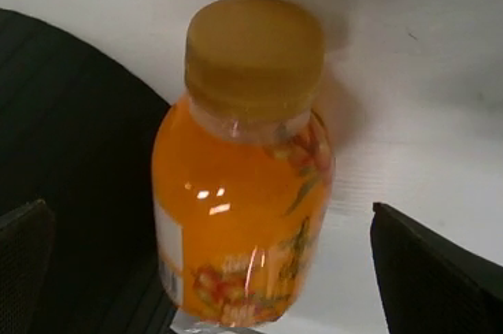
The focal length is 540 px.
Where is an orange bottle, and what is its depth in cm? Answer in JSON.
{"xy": [243, 160], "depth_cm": 16.0}
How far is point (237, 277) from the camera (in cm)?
18.3
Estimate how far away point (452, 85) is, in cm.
15.9
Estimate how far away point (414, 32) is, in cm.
15.0
